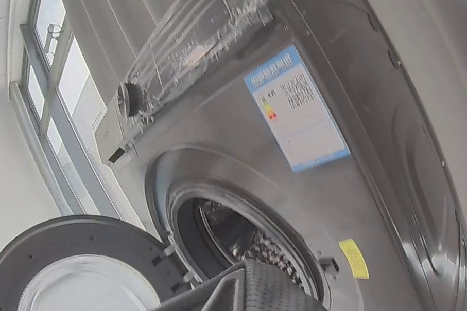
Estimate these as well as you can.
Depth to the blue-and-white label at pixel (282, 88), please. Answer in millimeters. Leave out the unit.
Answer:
246
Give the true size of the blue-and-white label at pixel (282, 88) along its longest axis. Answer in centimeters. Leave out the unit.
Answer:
10.9
